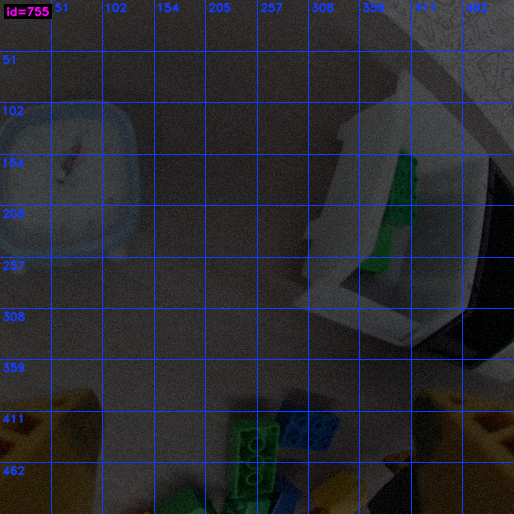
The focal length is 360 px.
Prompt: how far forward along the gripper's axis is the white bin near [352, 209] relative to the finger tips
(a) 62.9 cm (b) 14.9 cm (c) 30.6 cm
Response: (b)

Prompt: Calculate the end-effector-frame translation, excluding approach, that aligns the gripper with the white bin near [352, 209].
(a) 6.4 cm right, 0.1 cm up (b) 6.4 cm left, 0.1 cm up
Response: (a)

